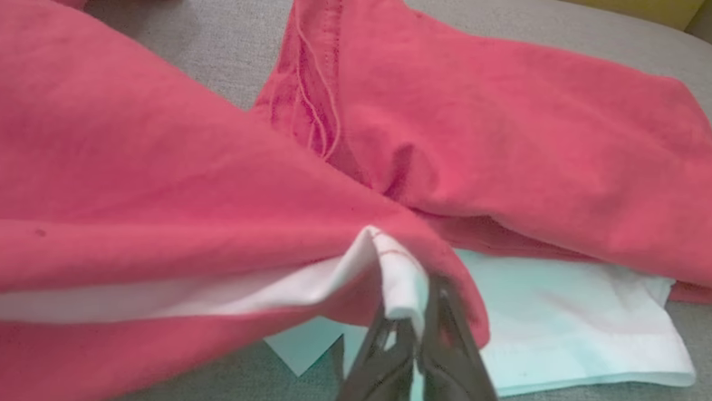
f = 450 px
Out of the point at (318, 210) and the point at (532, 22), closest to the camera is the point at (318, 210).
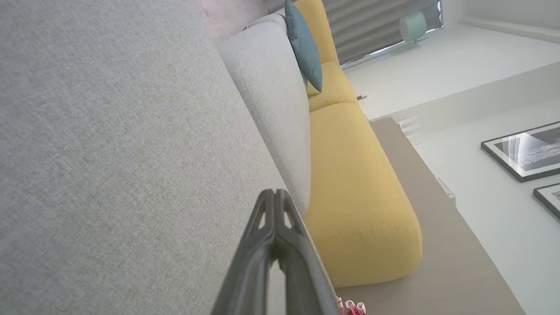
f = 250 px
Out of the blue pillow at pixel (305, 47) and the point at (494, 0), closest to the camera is the blue pillow at pixel (305, 47).
